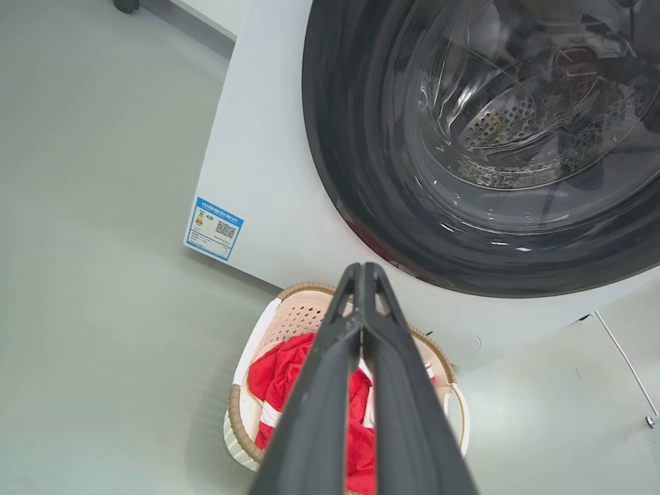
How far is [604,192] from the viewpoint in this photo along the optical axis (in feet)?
1.269

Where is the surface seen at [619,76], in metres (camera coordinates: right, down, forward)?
(0.296, -0.177, 0.317)

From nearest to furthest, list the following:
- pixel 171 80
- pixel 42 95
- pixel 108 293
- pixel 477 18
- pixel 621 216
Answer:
pixel 477 18 → pixel 621 216 → pixel 108 293 → pixel 42 95 → pixel 171 80

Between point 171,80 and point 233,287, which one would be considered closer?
point 233,287

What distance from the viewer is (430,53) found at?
32.7cm

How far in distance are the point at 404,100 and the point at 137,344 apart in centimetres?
46.0

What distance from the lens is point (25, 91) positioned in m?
0.636

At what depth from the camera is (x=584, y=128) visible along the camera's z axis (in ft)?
1.194

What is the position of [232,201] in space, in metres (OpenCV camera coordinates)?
(-0.133, -0.063, 0.477)

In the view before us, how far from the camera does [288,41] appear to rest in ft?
1.095

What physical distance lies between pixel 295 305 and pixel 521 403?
2.217ft

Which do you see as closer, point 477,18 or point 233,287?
point 477,18

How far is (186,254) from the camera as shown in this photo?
589 millimetres

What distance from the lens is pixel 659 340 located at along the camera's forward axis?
1.292 m

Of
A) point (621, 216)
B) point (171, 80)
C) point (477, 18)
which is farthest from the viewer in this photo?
point (171, 80)

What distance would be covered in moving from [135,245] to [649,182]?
0.712 m

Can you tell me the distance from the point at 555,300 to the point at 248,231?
0.479 metres

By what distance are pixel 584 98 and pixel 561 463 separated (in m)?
0.825

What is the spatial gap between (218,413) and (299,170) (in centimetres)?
34.5

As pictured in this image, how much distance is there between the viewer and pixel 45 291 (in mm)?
458

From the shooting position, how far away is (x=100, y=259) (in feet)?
1.697

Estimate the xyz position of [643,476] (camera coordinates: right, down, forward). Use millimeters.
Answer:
(888, 651, 812)

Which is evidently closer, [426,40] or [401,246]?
[426,40]
